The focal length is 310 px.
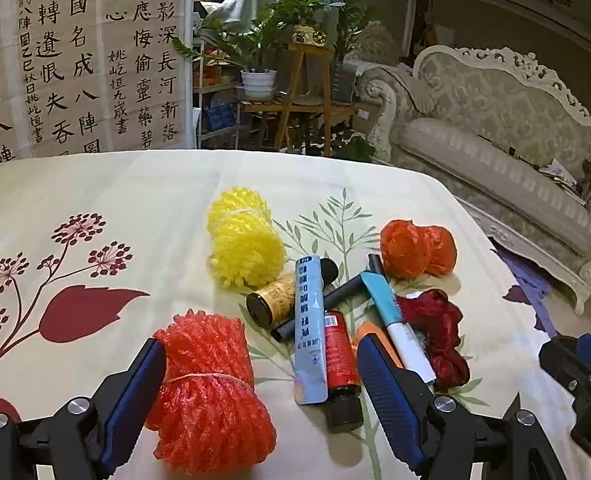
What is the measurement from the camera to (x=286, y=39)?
1.190m

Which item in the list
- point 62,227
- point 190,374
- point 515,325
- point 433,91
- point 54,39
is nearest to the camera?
point 190,374

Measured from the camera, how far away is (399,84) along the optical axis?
1484 millimetres

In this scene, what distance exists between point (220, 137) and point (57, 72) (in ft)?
3.182

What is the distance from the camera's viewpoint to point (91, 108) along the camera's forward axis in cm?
76.6

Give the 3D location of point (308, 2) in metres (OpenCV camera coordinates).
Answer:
(0.086, -0.994, 1.015)

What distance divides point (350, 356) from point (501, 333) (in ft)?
0.509

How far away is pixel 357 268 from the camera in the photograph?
0.832ft

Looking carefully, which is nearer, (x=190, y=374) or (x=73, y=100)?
(x=190, y=374)

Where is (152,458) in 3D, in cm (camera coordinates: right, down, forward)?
(-6.9, 10.9, 11.4)

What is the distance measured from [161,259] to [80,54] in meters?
0.894

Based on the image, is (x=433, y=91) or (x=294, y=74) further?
(x=433, y=91)

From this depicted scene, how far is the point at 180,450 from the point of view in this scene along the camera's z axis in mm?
90

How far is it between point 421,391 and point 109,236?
266 mm

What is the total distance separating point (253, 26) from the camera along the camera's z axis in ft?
3.703

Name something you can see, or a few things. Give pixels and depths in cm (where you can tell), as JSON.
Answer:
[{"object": "light blue tube", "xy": [310, 333], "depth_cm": 16.7}, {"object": "flowered tablecloth", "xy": [55, 207], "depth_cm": 26.8}, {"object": "yellow foam net", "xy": [244, 242]}, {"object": "orange-red foam net roll", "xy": [207, 394]}, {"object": "red bottle", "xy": [341, 368], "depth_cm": 15.3}, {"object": "small black-and-yellow bottle", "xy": [272, 303], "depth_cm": 18.3}]

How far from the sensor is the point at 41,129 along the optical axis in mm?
657

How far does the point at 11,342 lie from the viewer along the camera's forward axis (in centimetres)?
13.8
